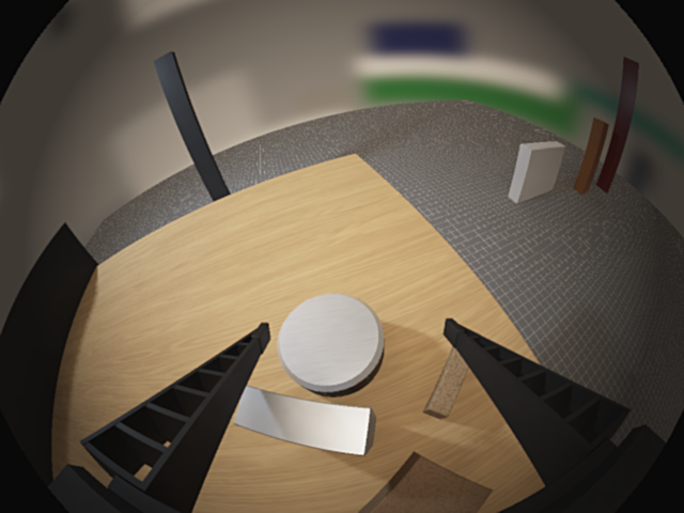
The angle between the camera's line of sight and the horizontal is 46°.
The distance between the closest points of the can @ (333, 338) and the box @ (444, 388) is 48 mm.
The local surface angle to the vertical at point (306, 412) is 90°.
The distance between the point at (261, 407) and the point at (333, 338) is 83 mm.
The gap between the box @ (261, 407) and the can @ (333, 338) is 13 mm.
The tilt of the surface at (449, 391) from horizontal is 0°.
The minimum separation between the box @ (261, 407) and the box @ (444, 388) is 36 mm.
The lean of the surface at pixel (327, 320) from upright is 90°.
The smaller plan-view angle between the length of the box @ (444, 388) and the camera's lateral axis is 57°.
